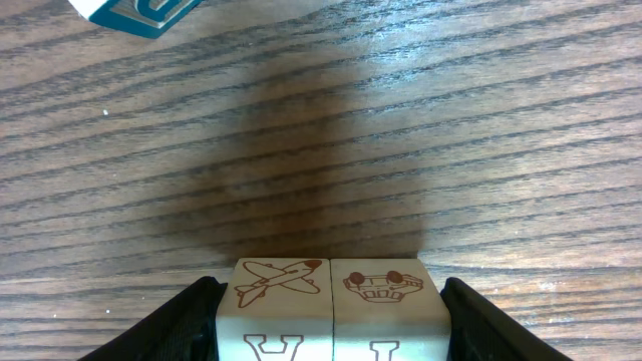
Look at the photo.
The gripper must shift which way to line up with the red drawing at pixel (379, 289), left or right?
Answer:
right
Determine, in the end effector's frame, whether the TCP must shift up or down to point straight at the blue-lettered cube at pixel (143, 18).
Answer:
up
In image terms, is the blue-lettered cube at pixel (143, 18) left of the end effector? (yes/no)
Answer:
yes
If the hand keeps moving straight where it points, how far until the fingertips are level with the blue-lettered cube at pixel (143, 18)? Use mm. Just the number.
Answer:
14
